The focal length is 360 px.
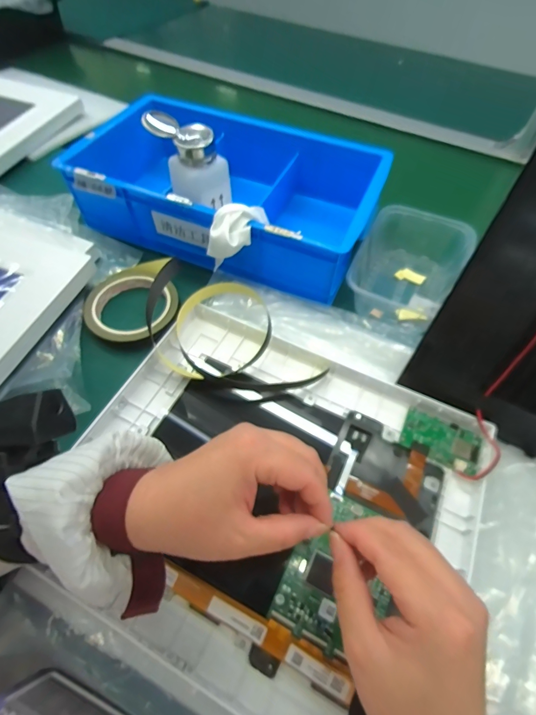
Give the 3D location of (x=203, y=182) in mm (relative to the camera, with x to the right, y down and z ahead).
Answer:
(-66, -177, 364)

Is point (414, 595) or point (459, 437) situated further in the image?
point (459, 437)

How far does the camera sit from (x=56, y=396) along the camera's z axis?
212mm

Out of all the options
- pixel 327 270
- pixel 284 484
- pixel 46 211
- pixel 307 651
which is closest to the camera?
pixel 284 484

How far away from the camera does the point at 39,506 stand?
6.52 inches

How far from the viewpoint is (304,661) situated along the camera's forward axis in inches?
8.82

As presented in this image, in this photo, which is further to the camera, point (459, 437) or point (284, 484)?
point (459, 437)

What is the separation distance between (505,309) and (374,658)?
227mm

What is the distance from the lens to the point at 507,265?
23.9 cm

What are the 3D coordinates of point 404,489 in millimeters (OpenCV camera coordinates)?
(109, 105, 285)

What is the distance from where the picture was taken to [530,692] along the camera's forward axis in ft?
0.741

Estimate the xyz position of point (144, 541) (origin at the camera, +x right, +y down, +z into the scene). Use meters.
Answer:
(-0.062, 0.092, 0.180)

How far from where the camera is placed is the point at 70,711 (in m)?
0.233

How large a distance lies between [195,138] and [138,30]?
948 mm

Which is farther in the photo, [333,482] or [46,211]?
[46,211]

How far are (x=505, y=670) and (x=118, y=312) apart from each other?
1.471ft

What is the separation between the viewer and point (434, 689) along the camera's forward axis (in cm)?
14.1

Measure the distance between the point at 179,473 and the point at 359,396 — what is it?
0.650ft

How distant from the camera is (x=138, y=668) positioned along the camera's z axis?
0.750ft

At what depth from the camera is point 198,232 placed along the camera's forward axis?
1.292 ft

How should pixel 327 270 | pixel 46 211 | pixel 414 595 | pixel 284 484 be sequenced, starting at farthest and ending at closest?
pixel 46 211
pixel 327 270
pixel 284 484
pixel 414 595

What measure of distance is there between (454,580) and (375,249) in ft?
1.204

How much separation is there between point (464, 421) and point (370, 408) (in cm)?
8.0
